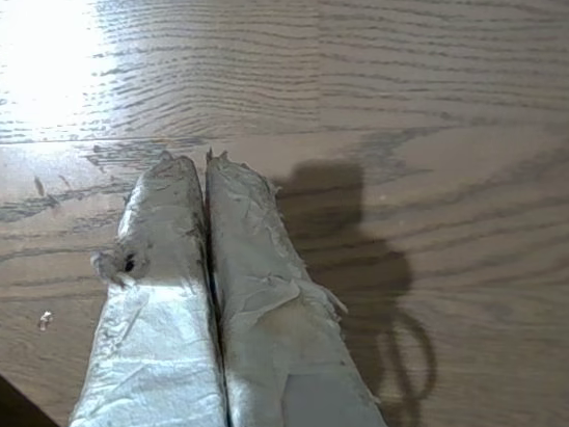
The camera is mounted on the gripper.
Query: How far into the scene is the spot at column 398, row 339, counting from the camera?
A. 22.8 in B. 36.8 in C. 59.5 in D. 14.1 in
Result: A
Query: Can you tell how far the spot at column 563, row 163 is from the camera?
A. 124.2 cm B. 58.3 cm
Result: B
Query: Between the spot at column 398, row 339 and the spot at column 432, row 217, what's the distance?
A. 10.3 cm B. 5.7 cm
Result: A
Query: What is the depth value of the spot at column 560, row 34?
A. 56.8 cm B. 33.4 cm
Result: A
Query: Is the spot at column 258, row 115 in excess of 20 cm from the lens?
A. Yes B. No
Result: A
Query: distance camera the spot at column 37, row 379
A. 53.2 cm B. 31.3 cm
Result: A
